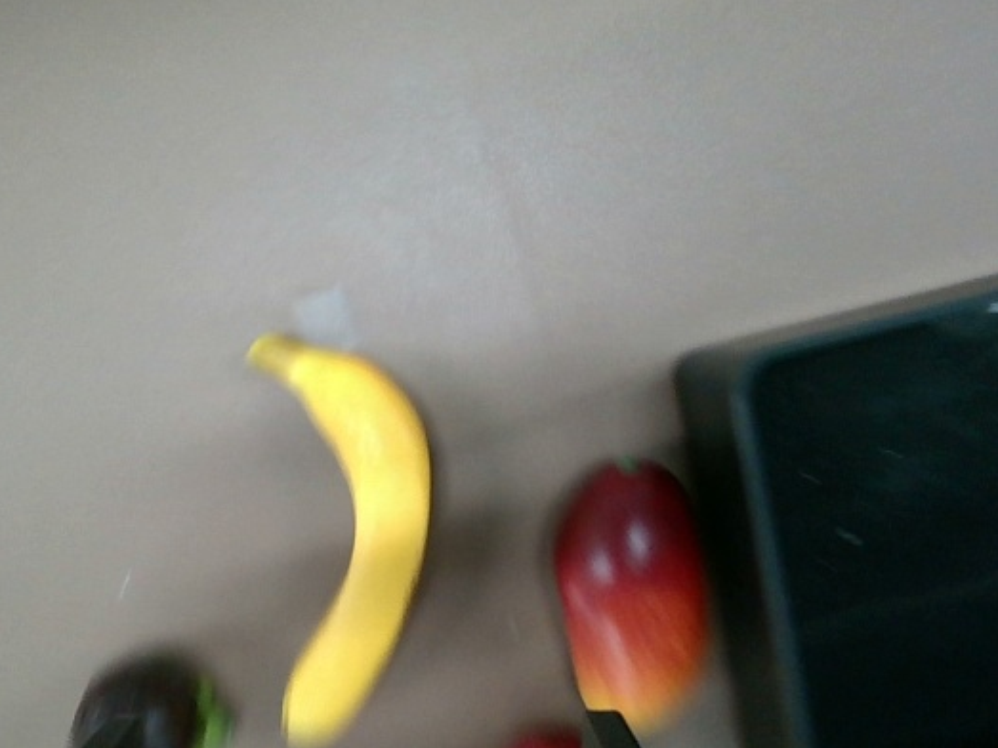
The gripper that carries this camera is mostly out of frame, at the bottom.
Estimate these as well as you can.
From the jaws, how far left or right is the banana located at (363,539)? (in mm) Use a full sentence.
Compared with the fingertips, the banana located at (363,539) sits off to the side by 13mm to the left.
how far in front of the tool tip is the banana located at (363,539), along the approach
(in mm) Use a full sentence.
The gripper's remaining advance to be level with the banana located at (363,539) is 158mm.
